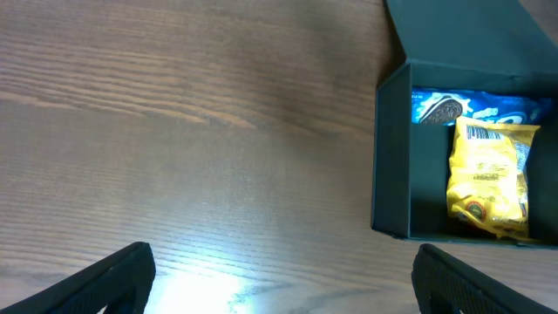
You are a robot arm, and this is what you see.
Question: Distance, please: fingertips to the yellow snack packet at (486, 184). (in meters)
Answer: About 0.336 meters.

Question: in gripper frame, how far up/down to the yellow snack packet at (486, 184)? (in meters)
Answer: 0.101 meters down.

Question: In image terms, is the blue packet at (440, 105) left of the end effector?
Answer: No.

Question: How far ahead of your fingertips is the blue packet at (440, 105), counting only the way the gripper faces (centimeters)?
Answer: About 24.6 centimeters.

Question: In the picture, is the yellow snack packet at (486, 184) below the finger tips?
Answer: No.

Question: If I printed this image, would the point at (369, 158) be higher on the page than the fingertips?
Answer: Yes.

